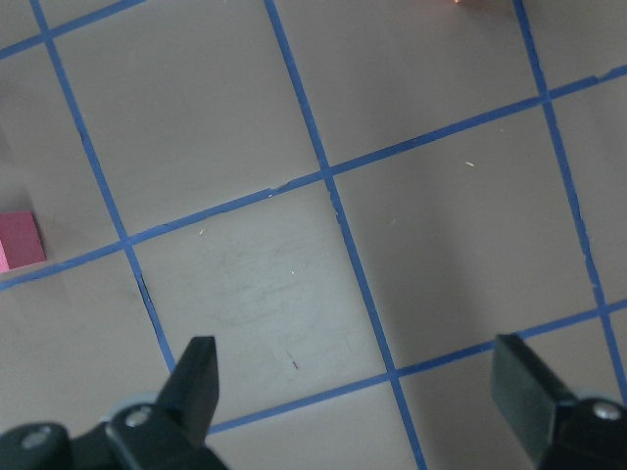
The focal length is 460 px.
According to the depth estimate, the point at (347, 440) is 53.0 cm from the camera.
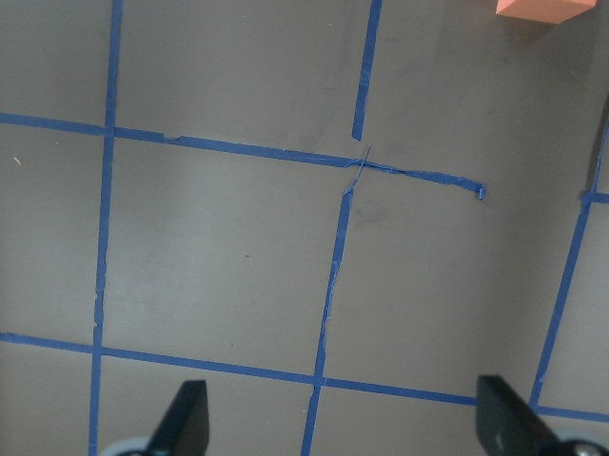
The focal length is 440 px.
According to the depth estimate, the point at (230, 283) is 46.6 cm from the camera.
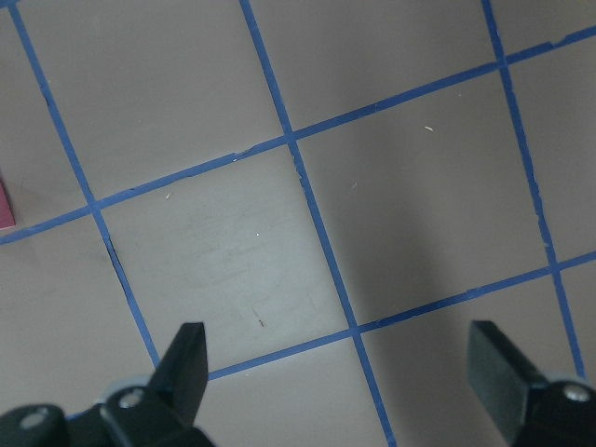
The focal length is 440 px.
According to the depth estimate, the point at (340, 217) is 49.5 cm from the camera.
